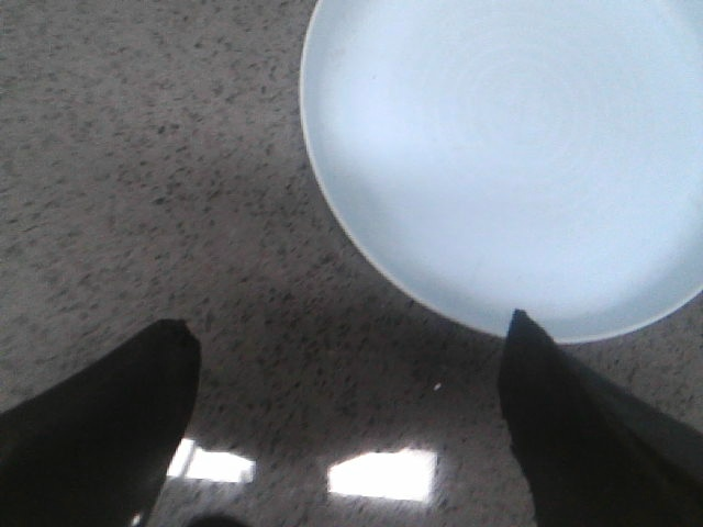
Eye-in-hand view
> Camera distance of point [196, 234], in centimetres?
From the viewpoint of this photo, point [196, 234] is 21.0 cm away.
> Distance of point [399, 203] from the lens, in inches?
Point [399, 203] lies at roughly 8.5 in from the camera.
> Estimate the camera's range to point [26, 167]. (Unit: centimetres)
The camera sees point [26, 167] at a depth of 21.0 cm.
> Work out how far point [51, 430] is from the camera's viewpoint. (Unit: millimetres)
Seen from the camera, point [51, 430] lies at a depth of 70 mm.
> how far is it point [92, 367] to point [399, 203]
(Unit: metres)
Point [92, 367] and point [399, 203] are 0.145 m apart.
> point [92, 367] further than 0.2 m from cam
no
